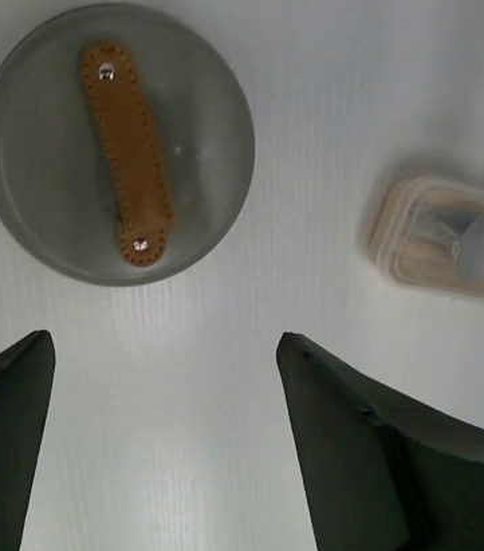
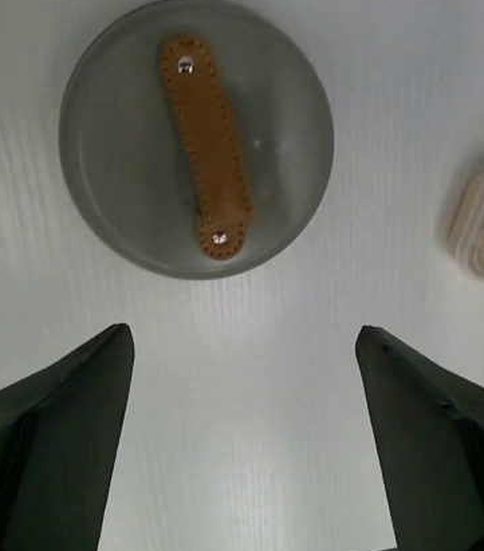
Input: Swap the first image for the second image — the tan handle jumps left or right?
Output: Right
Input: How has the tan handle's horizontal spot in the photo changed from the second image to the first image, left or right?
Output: Left
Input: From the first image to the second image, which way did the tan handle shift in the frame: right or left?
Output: Right
